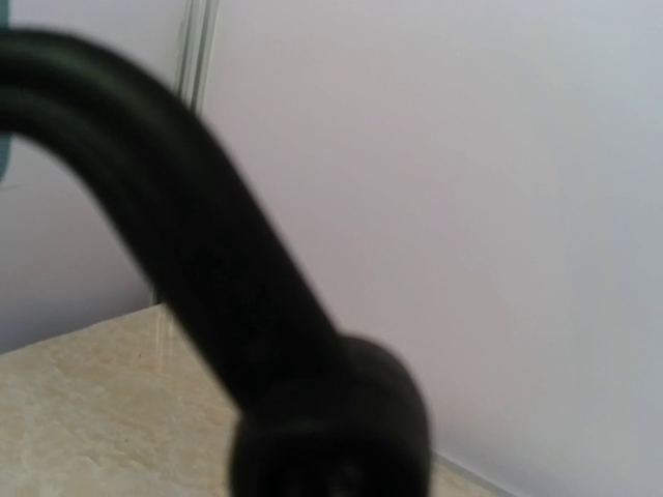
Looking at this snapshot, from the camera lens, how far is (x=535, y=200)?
459mm

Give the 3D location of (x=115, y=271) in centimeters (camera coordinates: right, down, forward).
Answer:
(-28.9, 3.2, 69.6)

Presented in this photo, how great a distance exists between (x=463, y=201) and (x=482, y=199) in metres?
0.019

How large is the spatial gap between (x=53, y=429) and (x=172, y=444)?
116mm

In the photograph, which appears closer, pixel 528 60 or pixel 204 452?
pixel 528 60

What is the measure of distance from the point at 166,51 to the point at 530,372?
574 millimetres

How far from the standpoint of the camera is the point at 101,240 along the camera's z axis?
2.164 feet

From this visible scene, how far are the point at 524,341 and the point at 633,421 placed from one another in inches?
5.05

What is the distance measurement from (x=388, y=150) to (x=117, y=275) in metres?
0.413

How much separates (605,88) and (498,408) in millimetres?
324

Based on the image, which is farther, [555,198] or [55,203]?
[55,203]

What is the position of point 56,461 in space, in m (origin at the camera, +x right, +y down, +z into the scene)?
(-0.240, 0.189, 0.421)

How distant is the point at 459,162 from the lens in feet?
1.624

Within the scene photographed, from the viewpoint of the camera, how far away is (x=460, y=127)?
1.600ft

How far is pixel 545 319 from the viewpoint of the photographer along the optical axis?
47.1 cm

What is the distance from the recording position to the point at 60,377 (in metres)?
0.527

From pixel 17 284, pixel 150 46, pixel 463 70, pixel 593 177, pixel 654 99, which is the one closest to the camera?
pixel 654 99

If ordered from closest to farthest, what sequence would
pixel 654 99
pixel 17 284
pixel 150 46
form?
1. pixel 654 99
2. pixel 17 284
3. pixel 150 46

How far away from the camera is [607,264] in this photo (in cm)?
43.0

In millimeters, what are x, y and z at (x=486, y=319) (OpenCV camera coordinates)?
(157, 70, 506)

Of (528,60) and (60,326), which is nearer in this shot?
(528,60)

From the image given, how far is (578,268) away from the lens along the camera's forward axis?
0.445 m

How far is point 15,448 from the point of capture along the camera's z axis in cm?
42.0
